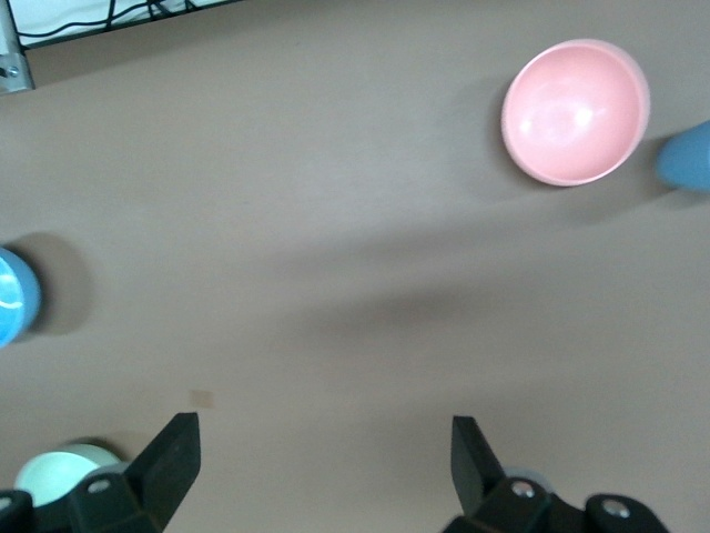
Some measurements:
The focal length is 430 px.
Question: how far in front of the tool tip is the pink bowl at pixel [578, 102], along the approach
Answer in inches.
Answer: It's 12.1 inches.

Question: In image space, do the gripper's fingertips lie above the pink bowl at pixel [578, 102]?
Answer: No.

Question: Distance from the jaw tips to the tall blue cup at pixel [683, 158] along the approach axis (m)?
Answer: Around 0.265 meters to go.

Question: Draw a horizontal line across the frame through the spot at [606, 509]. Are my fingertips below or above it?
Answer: In the frame, the fingertips are above the spot at [606, 509].

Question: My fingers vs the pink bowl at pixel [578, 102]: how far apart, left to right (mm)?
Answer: About 246 millimeters right, I think.

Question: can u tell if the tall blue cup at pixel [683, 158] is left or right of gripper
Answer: The answer is right.

